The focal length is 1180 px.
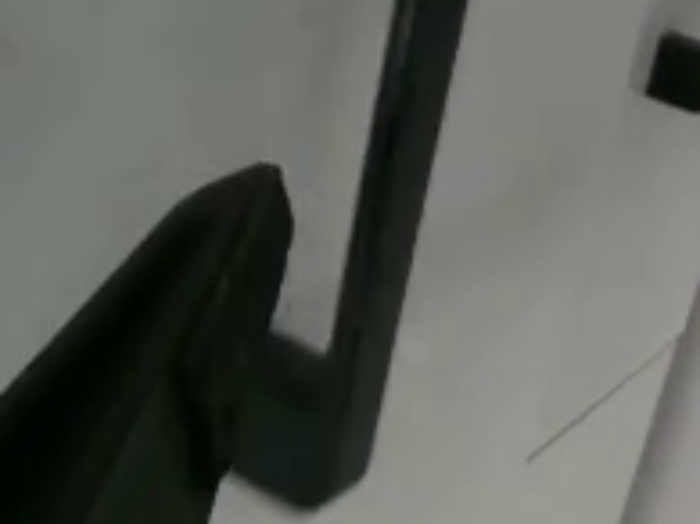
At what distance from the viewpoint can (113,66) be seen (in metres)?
0.17

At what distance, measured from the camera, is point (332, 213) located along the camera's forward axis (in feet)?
0.70

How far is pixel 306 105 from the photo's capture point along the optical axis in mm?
194

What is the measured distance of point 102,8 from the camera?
0.16 metres

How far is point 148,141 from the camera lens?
0.17m
